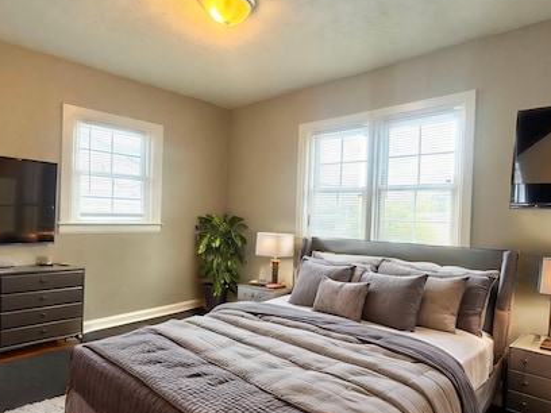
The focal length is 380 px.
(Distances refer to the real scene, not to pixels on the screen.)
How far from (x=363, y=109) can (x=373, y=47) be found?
0.69 metres

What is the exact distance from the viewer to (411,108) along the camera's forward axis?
3544mm

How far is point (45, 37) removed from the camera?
359cm

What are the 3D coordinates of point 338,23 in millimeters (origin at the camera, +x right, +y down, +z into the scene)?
(512, -1447, 3014)

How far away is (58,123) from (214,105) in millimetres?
1974

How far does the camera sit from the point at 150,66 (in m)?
4.16

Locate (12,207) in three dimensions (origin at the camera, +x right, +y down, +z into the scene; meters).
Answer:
(-2.45, 0.01, 3.76)

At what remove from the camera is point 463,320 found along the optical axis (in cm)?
258

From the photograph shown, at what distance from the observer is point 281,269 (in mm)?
4688

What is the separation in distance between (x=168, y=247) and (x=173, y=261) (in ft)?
0.66

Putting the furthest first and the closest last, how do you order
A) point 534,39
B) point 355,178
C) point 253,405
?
point 355,178 > point 534,39 > point 253,405

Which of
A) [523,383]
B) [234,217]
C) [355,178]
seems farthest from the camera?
[234,217]

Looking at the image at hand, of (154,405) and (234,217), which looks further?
(234,217)

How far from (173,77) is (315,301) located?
304 centimetres

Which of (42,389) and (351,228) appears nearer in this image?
(42,389)

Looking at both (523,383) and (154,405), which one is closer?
(154,405)

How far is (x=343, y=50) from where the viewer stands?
11.4ft

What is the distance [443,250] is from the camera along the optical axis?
10.3 feet

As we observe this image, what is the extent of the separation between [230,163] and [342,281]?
299cm

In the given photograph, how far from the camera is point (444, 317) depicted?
99.5 inches

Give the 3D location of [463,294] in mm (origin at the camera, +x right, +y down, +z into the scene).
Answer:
(1377, 644, 2633)

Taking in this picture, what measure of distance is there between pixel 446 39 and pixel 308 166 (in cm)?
196

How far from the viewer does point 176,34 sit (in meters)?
3.38
